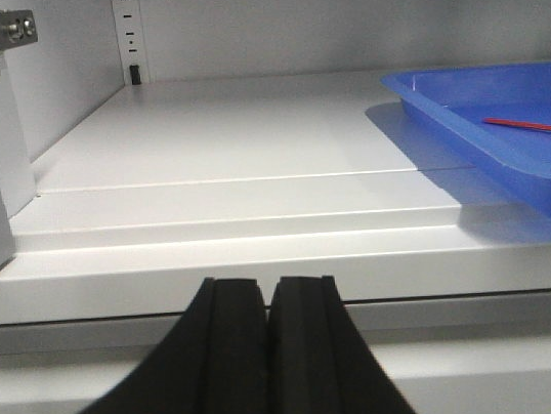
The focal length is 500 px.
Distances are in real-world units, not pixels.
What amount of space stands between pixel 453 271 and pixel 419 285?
1.6 cm

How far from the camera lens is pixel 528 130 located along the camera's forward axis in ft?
1.172

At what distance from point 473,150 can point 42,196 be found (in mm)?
247

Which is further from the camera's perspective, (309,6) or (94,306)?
(309,6)

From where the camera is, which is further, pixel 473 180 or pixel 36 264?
pixel 473 180

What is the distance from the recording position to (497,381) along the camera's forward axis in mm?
257

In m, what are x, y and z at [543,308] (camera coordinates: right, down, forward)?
(0.127, 0.048, 0.247)

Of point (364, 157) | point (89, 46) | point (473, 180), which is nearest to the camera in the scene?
point (473, 180)

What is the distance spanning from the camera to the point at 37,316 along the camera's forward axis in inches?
9.23

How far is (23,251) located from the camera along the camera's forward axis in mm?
248

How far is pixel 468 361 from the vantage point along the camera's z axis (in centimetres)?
25.7

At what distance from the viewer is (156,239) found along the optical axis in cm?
25.0

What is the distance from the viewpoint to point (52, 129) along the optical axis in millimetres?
392

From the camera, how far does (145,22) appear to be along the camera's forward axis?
0.599m

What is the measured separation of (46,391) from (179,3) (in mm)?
477

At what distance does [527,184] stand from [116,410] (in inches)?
8.10

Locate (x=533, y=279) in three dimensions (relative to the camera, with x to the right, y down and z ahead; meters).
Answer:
(0.118, 0.033, 0.238)

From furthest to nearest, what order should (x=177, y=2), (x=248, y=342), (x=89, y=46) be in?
(x=177, y=2) → (x=89, y=46) → (x=248, y=342)

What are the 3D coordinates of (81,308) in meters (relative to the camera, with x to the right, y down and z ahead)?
(-0.089, 0.047, 0.234)

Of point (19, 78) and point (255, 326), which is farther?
point (19, 78)

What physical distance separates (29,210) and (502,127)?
31.6 centimetres

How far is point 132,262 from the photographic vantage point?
0.771 ft

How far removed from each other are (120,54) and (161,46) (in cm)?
5.0
